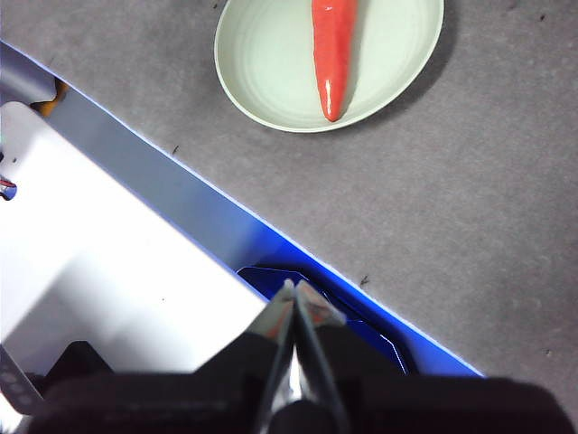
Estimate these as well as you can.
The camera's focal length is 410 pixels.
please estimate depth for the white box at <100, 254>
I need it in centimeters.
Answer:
about 39.5 centimeters
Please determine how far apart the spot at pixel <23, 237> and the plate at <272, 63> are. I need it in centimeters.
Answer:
about 31.5 centimeters
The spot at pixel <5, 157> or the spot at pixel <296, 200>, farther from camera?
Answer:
the spot at pixel <5, 157>
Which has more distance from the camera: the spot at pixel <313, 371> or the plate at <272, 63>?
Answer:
the plate at <272, 63>
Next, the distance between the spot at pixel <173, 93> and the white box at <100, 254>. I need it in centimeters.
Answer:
about 17.4 centimeters
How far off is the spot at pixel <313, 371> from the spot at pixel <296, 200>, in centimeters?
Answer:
about 25.5 centimeters
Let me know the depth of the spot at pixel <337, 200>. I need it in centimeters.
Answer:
about 33.4 centimeters
